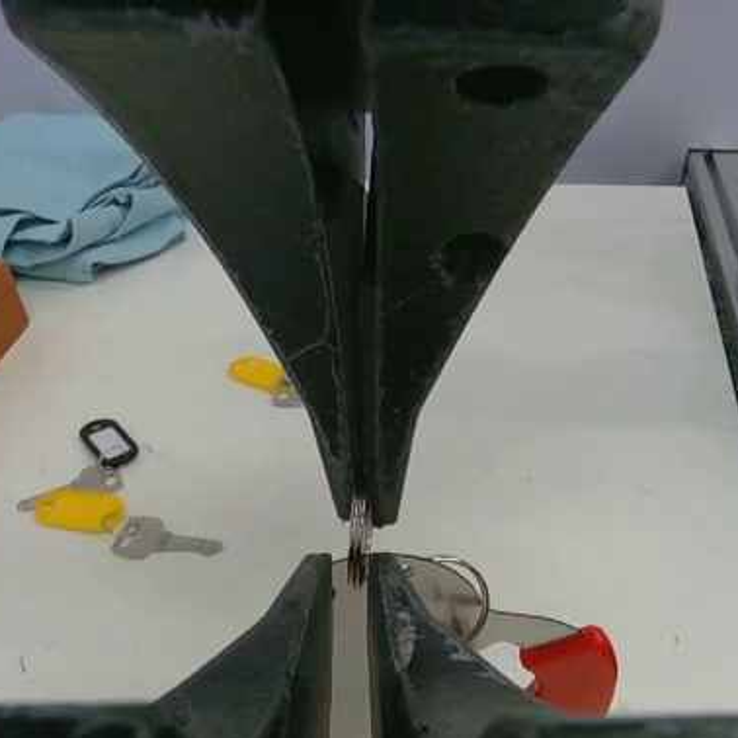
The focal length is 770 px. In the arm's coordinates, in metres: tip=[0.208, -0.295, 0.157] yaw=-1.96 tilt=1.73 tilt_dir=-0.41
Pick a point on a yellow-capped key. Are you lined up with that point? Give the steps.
Yellow-capped key: pixel (254, 373)
Spot straight below the gripper: (347, 565)
Gap right in the picture ≈ -0.073 m
Gap up in the picture ≈ 0.279 m
Picture right, in the arm's axes = (cos(yaw), sin(yaw)) = (cos(-1.96), sin(-1.96)) = (-0.379, -0.925)
Picture up, in the arm's axes = (-sin(yaw), cos(yaw)) = (0.925, -0.379)
Move = gap right × picture right + gap up × picture up = -0.073 × (-0.379, -0.925) + 0.279 × (0.925, -0.379) = (0.286, -0.038) m
Goal = tip + move = (0.208, -0.295) + (0.286, -0.038) = (0.494, -0.333) m
Distance to move = √(0.286² + (-0.038)²) = 0.289 m
Lined up (within 0.02 m)? 0.289 ≥ 0.02, so no
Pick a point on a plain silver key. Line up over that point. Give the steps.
Plain silver key: pixel (163, 545)
Spot straight below the gripper: (347, 565)
Gap right in the picture ≈ -0.104 m
Gap up in the picture ≈ 0.146 m
Picture right, in the arm's axes = (cos(yaw), sin(yaw)) = (cos(-1.96), sin(-1.96)) = (-0.379, -0.925)
Picture up, in the arm's axes = (-sin(yaw), cos(yaw)) = (0.925, -0.379)
Move = gap right × picture right + gap up × picture up = -0.104 × (-0.379, -0.925) + 0.146 × (0.925, -0.379) = (0.174, 0.041) m
Goal = tip + move = (0.208, -0.295) + (0.174, 0.041) = (0.382, -0.254) m
Distance to move = √(0.174² + 0.041²) = 0.179 m
Lined up already (within 0.02 m)? 0.179 ≥ 0.02, so no
